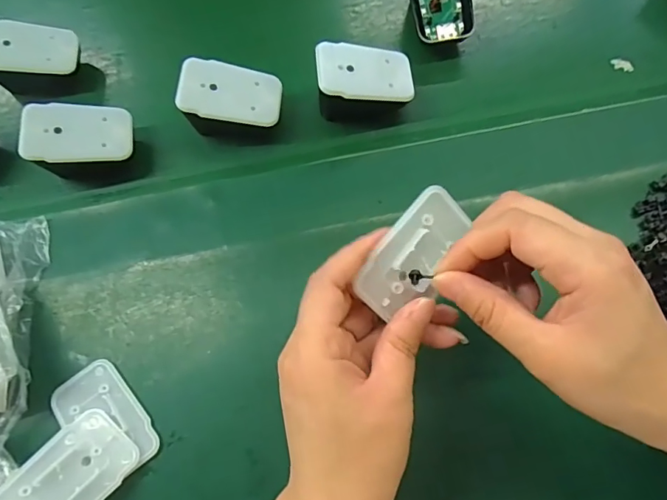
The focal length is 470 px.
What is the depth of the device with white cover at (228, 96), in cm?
33.2
